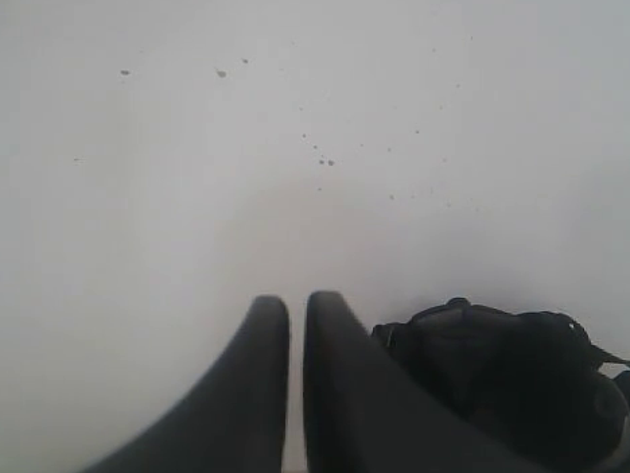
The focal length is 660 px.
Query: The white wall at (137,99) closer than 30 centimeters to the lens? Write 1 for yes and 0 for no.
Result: 0
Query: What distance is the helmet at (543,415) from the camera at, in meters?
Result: about 0.624 meters
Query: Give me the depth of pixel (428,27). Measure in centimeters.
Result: about 66.3 centimeters
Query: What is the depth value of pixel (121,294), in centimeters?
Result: about 66.7 centimeters
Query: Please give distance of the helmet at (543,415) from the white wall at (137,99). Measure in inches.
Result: about 19.1 inches
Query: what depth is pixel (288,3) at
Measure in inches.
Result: about 25.7 inches
